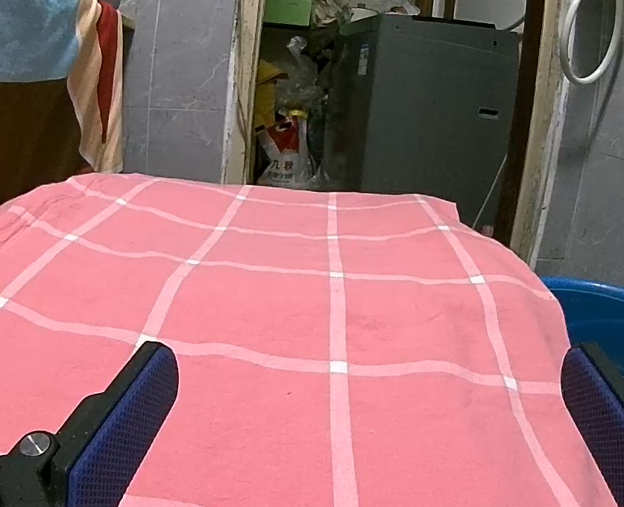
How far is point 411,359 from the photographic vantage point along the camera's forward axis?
0.805ft

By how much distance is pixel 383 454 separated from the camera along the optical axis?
0.602 ft

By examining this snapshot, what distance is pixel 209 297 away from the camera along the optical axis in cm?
28.0

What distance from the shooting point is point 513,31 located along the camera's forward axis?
123.0 centimetres

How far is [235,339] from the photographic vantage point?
0.247 metres

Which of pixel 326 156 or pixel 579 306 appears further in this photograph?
pixel 326 156

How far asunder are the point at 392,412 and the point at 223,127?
76.9cm

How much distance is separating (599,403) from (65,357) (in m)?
0.234

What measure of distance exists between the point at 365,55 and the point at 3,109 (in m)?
1.109

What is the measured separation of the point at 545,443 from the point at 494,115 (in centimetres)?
131.9

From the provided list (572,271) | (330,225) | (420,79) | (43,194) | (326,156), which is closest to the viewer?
(43,194)

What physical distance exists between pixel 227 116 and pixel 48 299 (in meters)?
0.682

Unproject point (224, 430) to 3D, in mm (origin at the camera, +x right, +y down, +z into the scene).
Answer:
(-40, 78, 188)

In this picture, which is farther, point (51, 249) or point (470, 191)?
point (470, 191)

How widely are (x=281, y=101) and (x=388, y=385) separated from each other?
177.1 cm

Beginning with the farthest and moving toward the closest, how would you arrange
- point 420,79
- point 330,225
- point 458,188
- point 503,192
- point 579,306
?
1. point 458,188
2. point 420,79
3. point 503,192
4. point 579,306
5. point 330,225

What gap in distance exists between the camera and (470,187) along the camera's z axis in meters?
1.385

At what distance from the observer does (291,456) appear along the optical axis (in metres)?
0.179

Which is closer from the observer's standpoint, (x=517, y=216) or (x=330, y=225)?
(x=330, y=225)

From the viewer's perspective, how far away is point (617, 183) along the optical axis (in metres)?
0.859

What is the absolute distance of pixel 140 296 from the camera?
0.270 m

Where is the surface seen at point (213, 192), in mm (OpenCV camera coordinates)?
(-112, -67, 508)

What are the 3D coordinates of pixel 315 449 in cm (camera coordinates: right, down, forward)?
(0.0, 8.4, 18.4)
